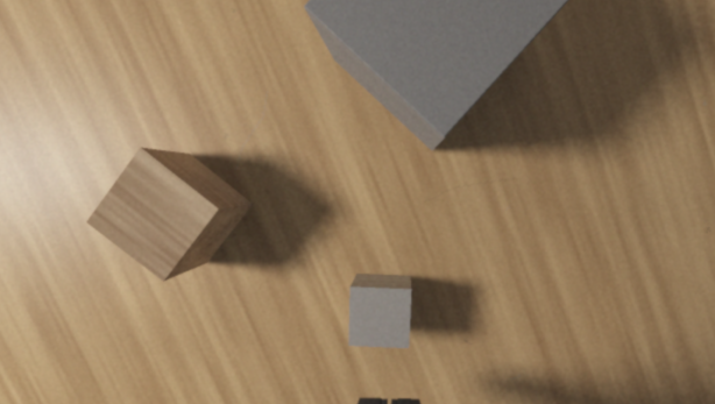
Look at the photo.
In camera coordinates, the block at column 380, row 311 has a depth of 14 cm.
In this image, the depth of the surface at column 72, row 188 is roughly 17 cm.
Along the camera's viewing axis, the surface at column 140, row 288 is 17 cm out.
The surface at column 280, row 172 lies at roughly 16 cm from the camera.
